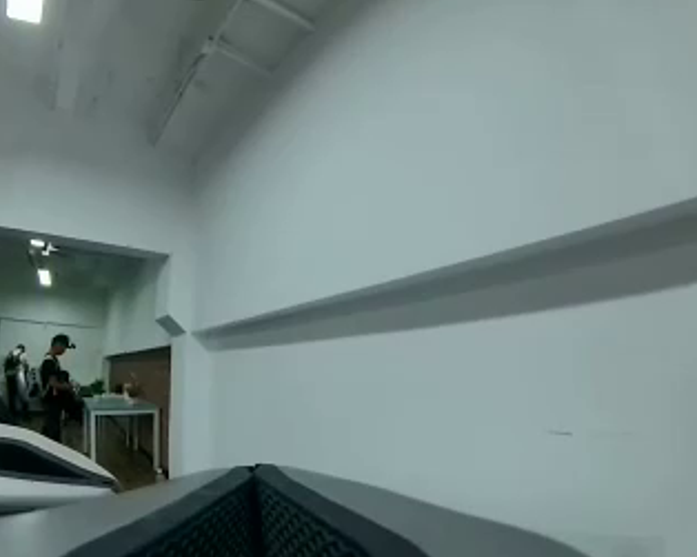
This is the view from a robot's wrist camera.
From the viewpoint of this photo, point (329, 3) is 5.4 ft away.
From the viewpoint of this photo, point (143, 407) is 10.8 ft away.
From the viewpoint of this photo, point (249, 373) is 6.6 ft away.
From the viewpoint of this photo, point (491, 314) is 3.5 ft away.
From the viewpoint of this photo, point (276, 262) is 5.6 ft away.
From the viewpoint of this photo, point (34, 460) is 0.4 ft away.
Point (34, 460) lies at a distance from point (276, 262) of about 5.2 ft.
